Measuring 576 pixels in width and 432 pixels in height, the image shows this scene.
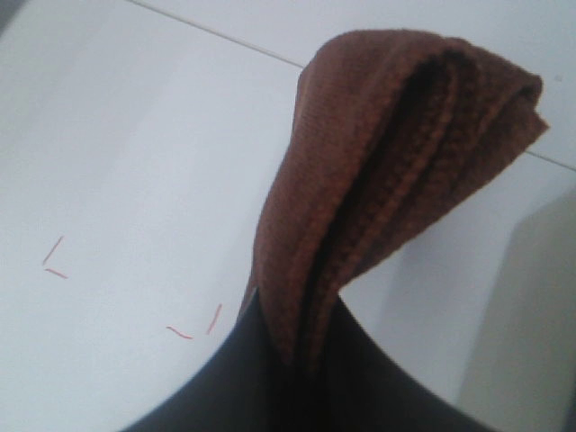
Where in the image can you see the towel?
(387, 153)

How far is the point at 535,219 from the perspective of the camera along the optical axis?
43.9cm

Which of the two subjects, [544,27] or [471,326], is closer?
[471,326]

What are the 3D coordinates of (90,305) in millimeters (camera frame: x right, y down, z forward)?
(-187, 99, 429)

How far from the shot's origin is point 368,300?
0.425 meters

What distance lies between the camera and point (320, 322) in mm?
94

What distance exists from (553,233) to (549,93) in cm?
14.9

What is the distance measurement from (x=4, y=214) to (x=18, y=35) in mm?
206

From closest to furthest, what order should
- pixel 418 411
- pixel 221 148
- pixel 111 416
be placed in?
pixel 418 411 < pixel 111 416 < pixel 221 148

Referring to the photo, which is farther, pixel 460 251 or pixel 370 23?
pixel 370 23

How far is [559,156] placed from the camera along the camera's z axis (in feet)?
1.492

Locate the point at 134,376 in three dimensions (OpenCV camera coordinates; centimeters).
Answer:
(-14.0, 16.0, 41.2)

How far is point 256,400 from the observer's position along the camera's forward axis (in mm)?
69

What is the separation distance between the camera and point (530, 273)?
0.427m

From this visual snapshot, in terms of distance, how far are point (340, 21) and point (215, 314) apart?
33.9 cm

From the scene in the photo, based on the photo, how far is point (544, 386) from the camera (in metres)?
0.403

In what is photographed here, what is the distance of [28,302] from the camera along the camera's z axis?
0.432 metres

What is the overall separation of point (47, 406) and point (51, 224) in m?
0.167
